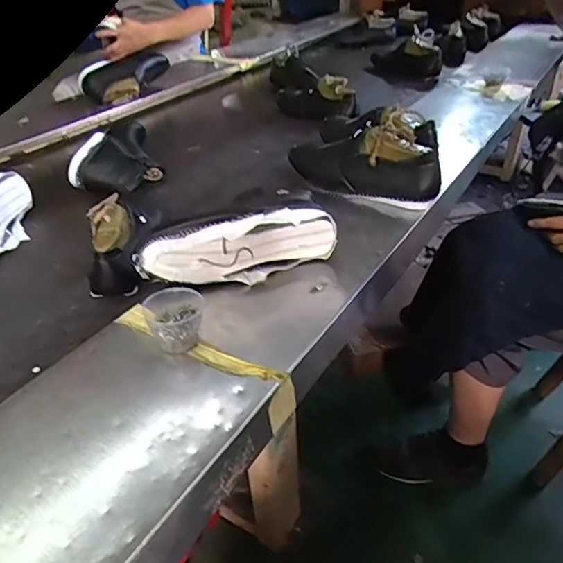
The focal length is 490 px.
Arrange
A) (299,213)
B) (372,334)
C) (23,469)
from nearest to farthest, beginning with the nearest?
(23,469) → (299,213) → (372,334)

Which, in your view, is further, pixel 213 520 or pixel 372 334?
pixel 372 334

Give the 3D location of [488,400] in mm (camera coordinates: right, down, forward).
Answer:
(414, 238, 981)

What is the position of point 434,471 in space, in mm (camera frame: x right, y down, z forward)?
(351, 435, 1125)

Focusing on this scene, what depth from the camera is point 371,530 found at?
1.06 m

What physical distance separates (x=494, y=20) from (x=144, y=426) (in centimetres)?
214.8

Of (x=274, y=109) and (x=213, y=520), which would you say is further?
(x=274, y=109)

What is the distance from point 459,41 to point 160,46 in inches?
41.52

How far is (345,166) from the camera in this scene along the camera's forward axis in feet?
2.64

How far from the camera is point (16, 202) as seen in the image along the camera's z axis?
88.4 centimetres

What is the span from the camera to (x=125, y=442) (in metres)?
0.44

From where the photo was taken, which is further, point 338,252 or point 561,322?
point 561,322

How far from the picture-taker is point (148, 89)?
1403mm

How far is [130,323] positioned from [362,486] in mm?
789

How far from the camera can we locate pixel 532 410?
4.117ft

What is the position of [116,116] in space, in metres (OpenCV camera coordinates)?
(-0.454, -0.456, 1.353)

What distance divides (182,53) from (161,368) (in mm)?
1619

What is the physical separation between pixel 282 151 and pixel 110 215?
46.9 centimetres

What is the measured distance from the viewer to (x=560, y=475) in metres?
1.15

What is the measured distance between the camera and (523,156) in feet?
7.42

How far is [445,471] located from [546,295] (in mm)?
508

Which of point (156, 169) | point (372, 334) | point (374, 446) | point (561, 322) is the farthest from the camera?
point (372, 334)

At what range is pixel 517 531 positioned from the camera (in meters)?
1.07
